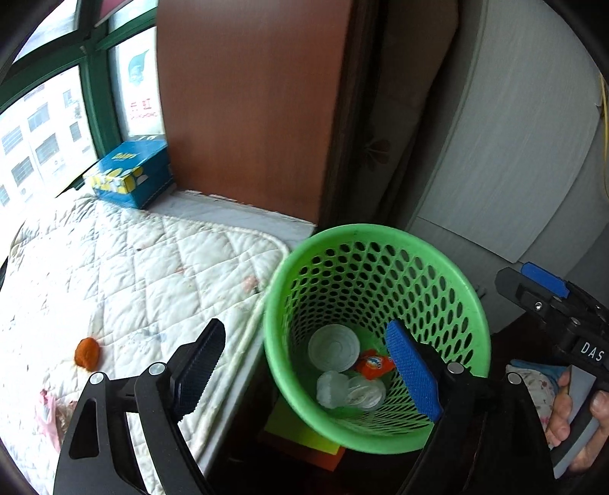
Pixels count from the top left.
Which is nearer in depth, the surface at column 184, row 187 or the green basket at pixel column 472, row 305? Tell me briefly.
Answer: The green basket at pixel column 472, row 305, by the look of it.
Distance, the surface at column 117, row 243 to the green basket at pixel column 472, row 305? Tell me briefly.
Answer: Around 55.3 centimeters.
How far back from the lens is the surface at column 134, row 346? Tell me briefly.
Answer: Looks like 21.7 centimeters.
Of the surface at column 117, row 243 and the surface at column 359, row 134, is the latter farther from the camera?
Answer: yes
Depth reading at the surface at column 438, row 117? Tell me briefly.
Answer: I'd say 40.4 centimeters.
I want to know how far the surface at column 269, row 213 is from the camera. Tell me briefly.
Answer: 38.6 centimeters.
